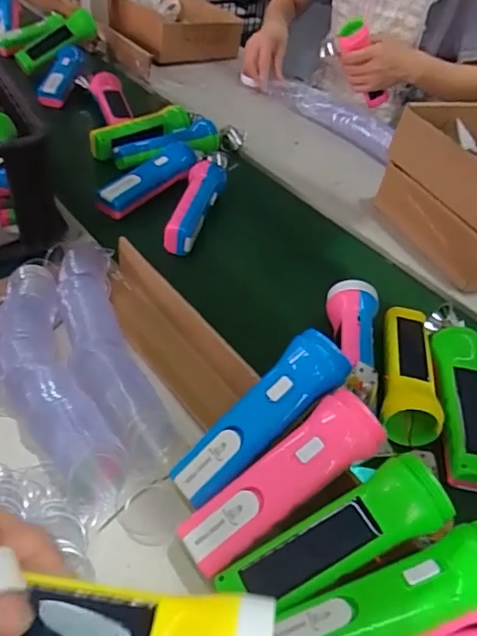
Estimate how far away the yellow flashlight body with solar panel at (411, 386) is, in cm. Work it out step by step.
Edge pixels: (411, 308), (411, 449)
Physical size ≈ 13.6 cm
Apparent size = 449 − 308 = 141 px
Focal length ≈ 520 px
Depth = focal length × physical size ÷ apparent size = 520 × 13.6 ÷ 141 = 50.2 cm
